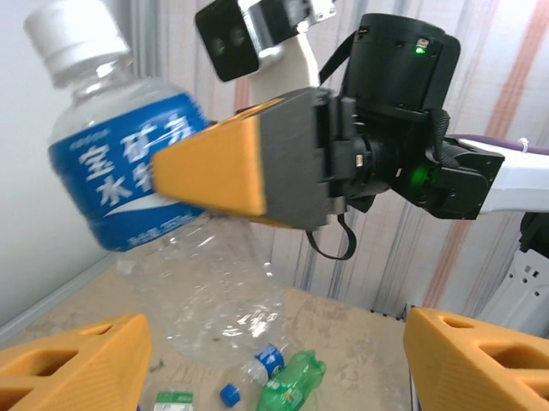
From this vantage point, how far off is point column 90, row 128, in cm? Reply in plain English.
From where the picture was taken, point column 90, row 128 is about 11.7 centimeters away.
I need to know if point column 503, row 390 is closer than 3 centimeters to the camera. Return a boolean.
false
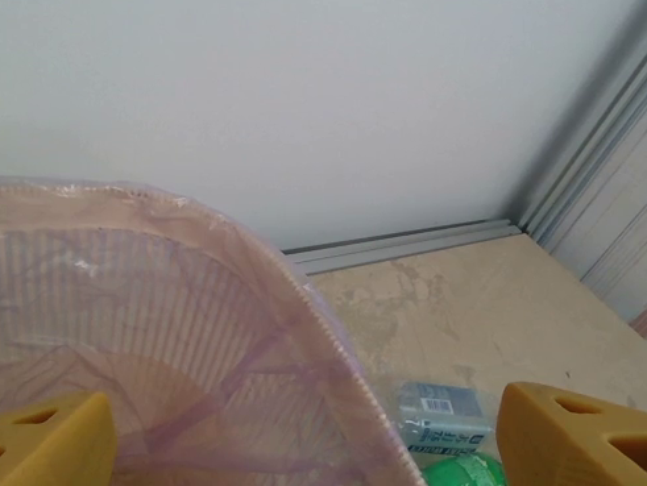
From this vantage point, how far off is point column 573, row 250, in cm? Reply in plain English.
From where the picture was taken, point column 573, row 250 is about 96.9 centimeters away.
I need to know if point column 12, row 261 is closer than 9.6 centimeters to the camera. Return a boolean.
false
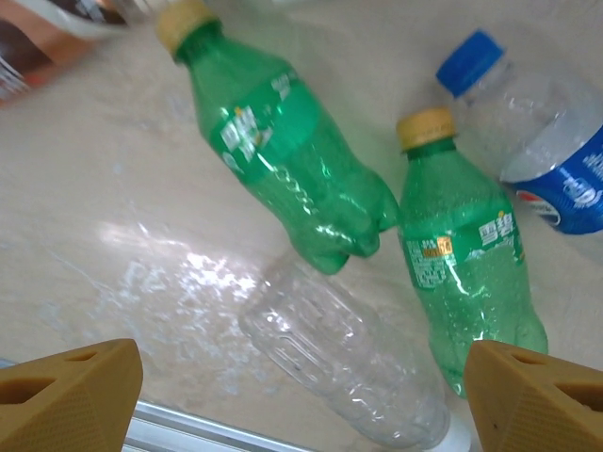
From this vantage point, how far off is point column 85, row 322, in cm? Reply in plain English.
From where the picture was taken, point column 85, row 322 is about 28.0 centimeters away.
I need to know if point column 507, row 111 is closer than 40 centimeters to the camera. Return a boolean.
true
